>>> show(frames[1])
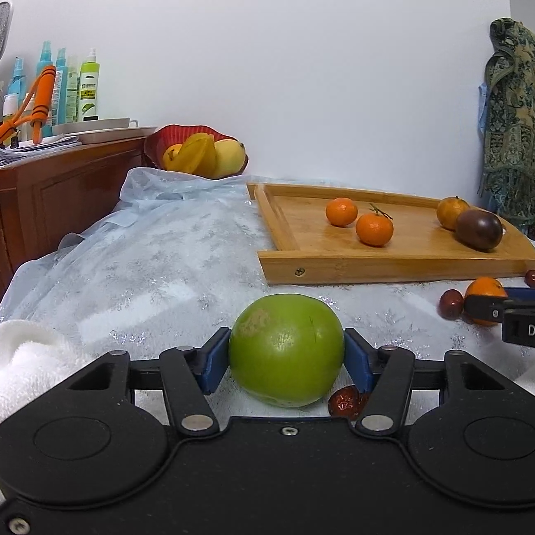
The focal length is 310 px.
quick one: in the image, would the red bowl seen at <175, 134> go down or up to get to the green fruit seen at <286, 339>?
down
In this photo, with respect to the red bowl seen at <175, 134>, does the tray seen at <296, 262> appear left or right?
right
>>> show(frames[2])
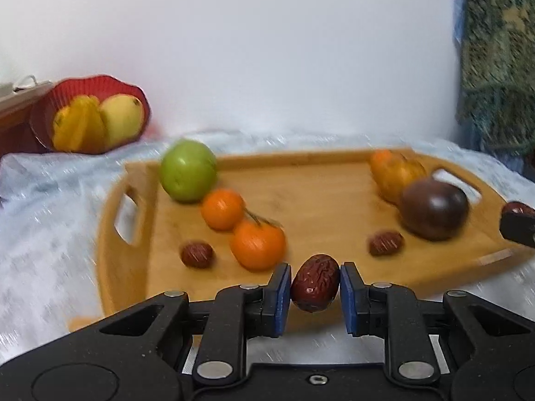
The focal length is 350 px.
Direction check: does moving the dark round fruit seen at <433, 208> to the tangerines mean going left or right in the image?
left
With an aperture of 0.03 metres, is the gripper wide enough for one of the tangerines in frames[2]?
no
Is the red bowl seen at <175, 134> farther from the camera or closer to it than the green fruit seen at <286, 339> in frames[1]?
farther
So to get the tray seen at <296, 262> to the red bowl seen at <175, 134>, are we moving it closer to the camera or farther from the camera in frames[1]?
farther
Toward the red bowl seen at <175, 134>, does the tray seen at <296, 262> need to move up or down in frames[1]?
up
